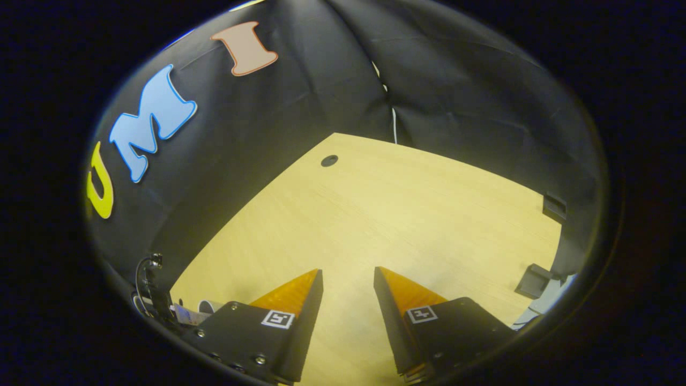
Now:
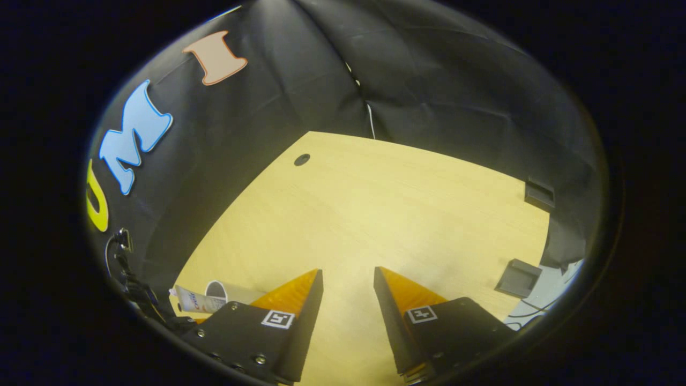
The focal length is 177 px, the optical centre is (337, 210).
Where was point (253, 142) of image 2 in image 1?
[278, 139]
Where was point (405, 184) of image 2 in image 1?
[436, 190]
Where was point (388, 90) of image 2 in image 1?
[415, 97]
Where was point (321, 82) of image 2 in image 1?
[350, 84]
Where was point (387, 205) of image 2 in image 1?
[419, 210]
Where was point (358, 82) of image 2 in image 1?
[385, 87]
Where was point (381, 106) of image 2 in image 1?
[407, 112]
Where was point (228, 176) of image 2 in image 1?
[250, 171]
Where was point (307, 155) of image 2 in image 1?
[335, 157]
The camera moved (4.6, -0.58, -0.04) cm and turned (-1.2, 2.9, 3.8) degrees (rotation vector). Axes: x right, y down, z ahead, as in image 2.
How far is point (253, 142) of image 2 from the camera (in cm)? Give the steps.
In image 1: (278, 139)
Lens distortion: too large to triangulate
Estimated depth ≈ 52.0 cm
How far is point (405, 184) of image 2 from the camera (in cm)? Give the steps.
In image 1: (436, 190)
Lens distortion: too large to triangulate
Estimated depth ≈ 33.2 cm
